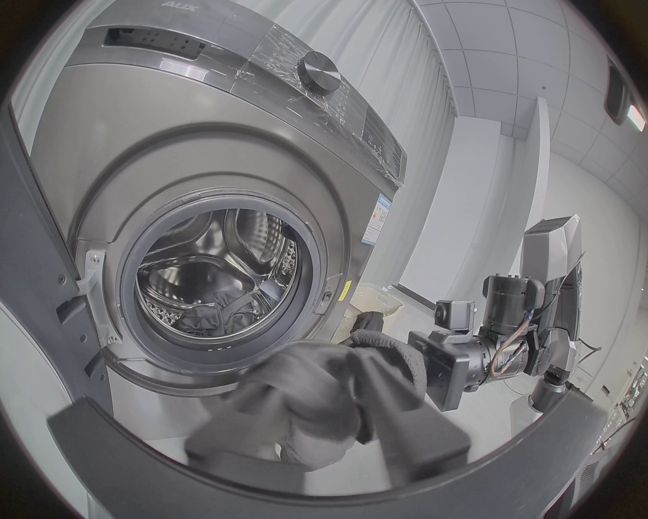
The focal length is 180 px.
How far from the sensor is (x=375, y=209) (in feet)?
1.163

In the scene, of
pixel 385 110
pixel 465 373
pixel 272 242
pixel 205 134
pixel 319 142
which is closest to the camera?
pixel 465 373

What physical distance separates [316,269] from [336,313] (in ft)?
0.546

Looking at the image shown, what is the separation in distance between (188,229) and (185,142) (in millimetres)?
328

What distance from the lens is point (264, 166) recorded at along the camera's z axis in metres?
0.191

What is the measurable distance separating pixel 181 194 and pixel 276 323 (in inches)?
12.65

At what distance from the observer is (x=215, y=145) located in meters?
0.145

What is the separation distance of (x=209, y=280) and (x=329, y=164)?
1.600ft

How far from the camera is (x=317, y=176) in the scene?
0.241 meters

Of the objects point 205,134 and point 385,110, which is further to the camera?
point 385,110

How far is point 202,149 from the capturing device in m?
0.139

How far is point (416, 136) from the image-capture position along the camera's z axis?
1323 millimetres

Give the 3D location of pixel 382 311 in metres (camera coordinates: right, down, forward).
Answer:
(0.330, 0.297, 0.953)

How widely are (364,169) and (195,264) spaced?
49.9 cm

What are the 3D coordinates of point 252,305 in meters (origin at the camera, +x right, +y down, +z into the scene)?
(-0.223, 0.144, 0.506)

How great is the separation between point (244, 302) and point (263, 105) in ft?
1.574

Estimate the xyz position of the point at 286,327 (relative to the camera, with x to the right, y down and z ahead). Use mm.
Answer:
(-83, 147, 358)

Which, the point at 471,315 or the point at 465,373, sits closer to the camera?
the point at 465,373

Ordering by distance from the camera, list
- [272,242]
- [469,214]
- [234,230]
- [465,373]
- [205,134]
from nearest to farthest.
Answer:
1. [465,373]
2. [205,134]
3. [234,230]
4. [272,242]
5. [469,214]

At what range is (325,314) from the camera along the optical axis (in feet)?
1.354

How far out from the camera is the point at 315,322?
40.3cm

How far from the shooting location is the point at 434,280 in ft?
7.146

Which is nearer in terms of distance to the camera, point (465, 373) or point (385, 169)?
point (465, 373)
